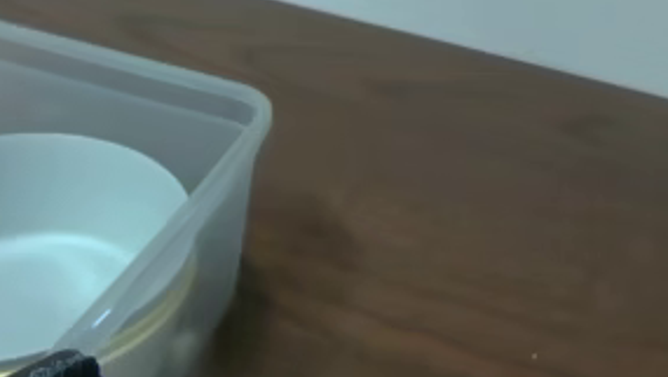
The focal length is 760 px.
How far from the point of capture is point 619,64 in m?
0.554

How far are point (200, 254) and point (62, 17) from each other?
34.7 centimetres

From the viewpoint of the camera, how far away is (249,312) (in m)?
0.350

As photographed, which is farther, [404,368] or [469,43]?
[469,43]

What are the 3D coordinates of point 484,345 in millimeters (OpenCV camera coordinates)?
(69, 71, 343)

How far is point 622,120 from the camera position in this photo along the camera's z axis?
0.535 metres

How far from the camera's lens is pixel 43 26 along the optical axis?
1.816 ft

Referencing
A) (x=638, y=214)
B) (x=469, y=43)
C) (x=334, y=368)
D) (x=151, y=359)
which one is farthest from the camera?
(x=469, y=43)

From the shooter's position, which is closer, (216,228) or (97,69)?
(216,228)

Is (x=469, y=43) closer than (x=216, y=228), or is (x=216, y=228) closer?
(x=216, y=228)

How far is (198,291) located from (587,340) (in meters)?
0.180

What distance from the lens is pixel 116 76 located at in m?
0.312

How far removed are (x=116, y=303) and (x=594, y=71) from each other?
0.440 m

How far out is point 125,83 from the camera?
0.312m

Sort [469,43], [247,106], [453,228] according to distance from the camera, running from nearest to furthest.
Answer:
[247,106]
[453,228]
[469,43]

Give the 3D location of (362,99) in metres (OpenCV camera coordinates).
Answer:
(0.020, -0.061, 0.520)

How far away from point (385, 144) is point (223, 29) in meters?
0.184

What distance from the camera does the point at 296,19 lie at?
61.2 centimetres

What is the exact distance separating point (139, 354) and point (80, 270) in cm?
7.8

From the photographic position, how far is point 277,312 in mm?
352

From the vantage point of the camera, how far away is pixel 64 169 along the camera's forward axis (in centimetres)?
32.1

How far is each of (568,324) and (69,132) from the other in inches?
9.40

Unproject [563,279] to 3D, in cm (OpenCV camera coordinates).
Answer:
(12.0, 4.8, 38.6)
